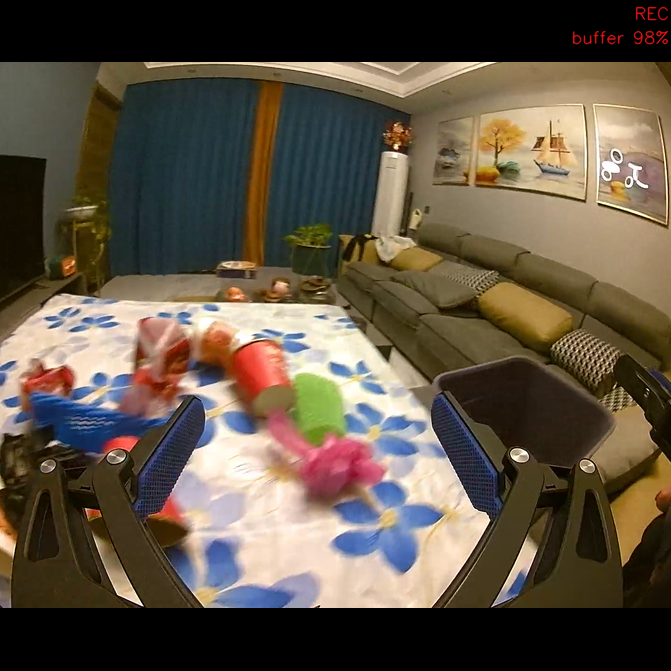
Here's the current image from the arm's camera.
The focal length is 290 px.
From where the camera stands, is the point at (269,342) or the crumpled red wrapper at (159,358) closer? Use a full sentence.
Between the point at (269,342) and the crumpled red wrapper at (159,358), the one that comes first in depth is the crumpled red wrapper at (159,358).
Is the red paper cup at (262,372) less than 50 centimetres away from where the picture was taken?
yep
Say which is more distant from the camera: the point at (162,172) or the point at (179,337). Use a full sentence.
Between the point at (162,172) and the point at (179,337), the object deeper in the scene is the point at (162,172).
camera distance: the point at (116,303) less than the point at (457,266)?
yep
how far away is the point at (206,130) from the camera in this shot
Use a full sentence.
The point at (206,130) lies at roughly 233.3 centimetres from the camera.
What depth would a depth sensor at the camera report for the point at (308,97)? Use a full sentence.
The estimated depth of the point at (308,97) from the camera is 249.8 centimetres.
